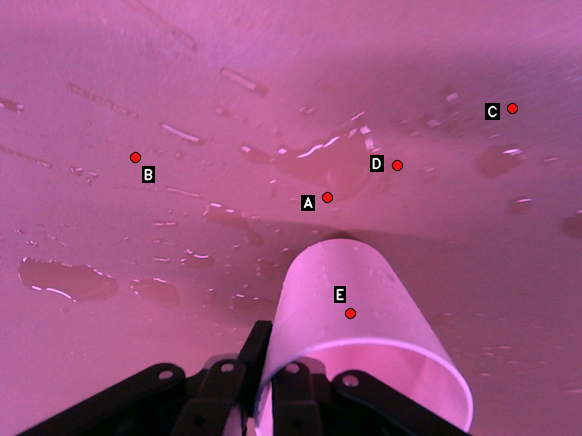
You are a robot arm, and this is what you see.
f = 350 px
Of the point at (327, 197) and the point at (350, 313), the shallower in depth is the point at (350, 313).
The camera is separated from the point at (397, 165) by 17.8 cm.
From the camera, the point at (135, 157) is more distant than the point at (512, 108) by 3.6 cm.
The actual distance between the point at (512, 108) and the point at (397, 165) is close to 5.6 cm.
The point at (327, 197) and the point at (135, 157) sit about 10.9 cm from each other.
